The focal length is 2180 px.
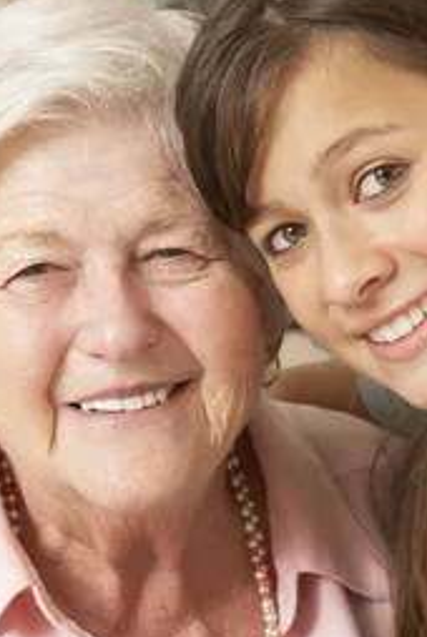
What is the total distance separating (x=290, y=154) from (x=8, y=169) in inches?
9.6

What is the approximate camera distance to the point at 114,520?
5.37ft

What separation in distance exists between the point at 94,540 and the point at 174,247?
244mm

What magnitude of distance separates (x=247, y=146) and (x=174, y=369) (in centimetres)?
20

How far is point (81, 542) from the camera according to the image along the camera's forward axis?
1695 mm

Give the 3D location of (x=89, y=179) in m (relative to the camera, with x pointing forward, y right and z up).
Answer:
(1.59, -0.09, 0.10)

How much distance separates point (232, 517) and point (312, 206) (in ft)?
1.26

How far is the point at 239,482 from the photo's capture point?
1783mm

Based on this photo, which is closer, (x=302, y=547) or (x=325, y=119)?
(x=325, y=119)

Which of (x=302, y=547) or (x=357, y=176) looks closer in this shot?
(x=357, y=176)

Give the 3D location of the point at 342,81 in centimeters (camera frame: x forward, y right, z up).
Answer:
(146, 9, 16)

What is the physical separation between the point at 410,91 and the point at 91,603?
49 cm

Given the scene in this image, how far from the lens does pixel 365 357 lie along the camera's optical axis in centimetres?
150

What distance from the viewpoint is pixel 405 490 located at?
5.79ft

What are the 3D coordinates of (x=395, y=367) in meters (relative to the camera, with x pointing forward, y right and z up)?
(1.47, 0.12, -0.03)

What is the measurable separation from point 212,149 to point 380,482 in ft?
1.39

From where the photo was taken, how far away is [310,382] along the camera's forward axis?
6.60 feet

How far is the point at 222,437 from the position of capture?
164 cm

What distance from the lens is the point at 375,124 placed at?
145 centimetres

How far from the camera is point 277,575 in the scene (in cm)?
172
